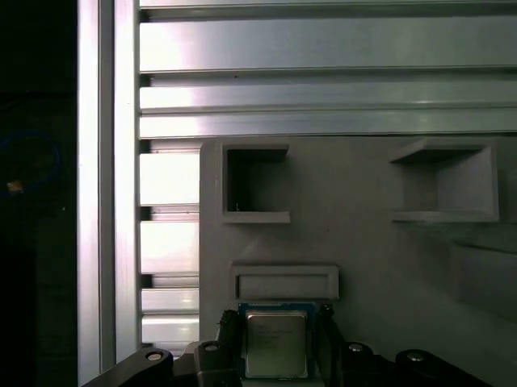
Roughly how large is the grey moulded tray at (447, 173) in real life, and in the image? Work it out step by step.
Real size ≈ 4.7 cm
Opposite edges: (400, 180), (497, 180)
Size in pixels = 497 − 400 = 97 px
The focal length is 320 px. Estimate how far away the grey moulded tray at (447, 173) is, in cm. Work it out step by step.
Depth = focal length × real size ÷ size in pixels = 320 × 4.7 ÷ 97 = 15.5 cm
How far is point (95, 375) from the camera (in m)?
0.186
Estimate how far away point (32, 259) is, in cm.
103.3
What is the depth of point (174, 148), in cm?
19.2
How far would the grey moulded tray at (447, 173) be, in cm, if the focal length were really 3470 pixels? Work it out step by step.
Depth = focal length × real size ÷ size in pixels = 3470 × 4.7 ÷ 97 = 168.1 cm
